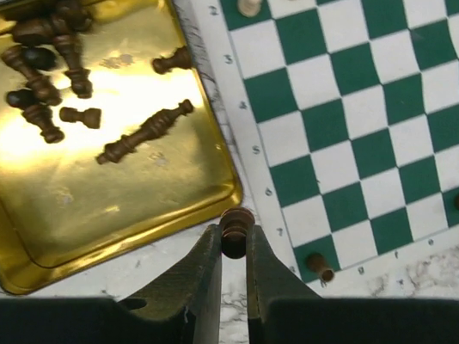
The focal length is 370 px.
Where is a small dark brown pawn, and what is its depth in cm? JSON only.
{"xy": [89, 116], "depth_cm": 27.4}
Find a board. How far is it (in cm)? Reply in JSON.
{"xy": [400, 77], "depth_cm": 31.6}
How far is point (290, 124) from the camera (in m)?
0.306
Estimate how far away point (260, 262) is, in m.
0.100
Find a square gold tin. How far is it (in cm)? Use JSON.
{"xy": [61, 211], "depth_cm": 28.4}
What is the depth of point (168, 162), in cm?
29.2
